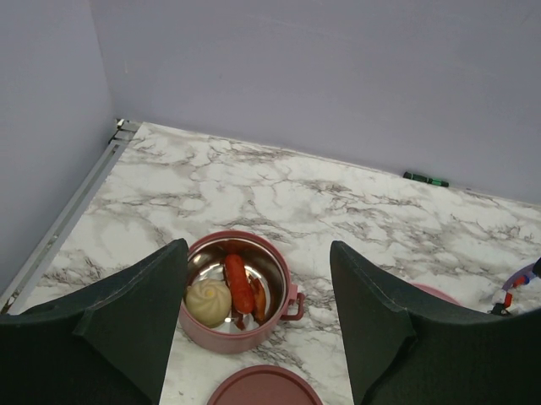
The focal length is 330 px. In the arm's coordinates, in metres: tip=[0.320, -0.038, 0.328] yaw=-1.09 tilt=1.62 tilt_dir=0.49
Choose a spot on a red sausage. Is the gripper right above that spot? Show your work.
Red sausage: at (235, 273)
Where the gripper would land: below the picture
Error right in the picture ≈ 0.005 m
Error up in the picture ≈ 0.152 m
Picture right, in the arm's axes = (cos(yaw), sin(yaw)) = (cos(-1.09), sin(-1.09)) = (0.462, -0.887)
Picture up, in the arm's axes = (-sin(yaw), cos(yaw)) = (0.887, 0.462)
Move = error right × picture right + error up × picture up = 0.005 × (0.462, -0.887) + 0.152 × (0.887, 0.462) = (0.137, 0.066) m
New position = tip + move = (0.320, -0.038) + (0.137, 0.066) = (0.457, 0.028) m
Length of the move = √(0.137² + 0.066²) = 0.152 m
Lined up (within 0.02 m)? 0.152 ≥ 0.02, so no
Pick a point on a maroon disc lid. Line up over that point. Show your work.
Maroon disc lid: at (259, 384)
Where the gripper would land: below the picture
Error right in the picture ≈ 0.046 m
Error up in the picture ≈ 0.023 m
Picture right, in the arm's axes = (cos(yaw), sin(yaw)) = (cos(-1.09), sin(-1.09)) = (0.462, -0.887)
Picture up, in the arm's axes = (-sin(yaw), cos(yaw)) = (0.887, 0.462)
Move = error right × picture right + error up × picture up = 0.046 × (0.462, -0.887) + 0.023 × (0.887, 0.462) = (0.042, -0.030) m
New position = tip + move = (0.320, -0.038) + (0.042, -0.030) = (0.362, -0.068) m
Length of the move = √(0.042² + (-0.030)²) = 0.052 m
Lined up already (within 0.02 m)? 0.052 ≥ 0.02, so no
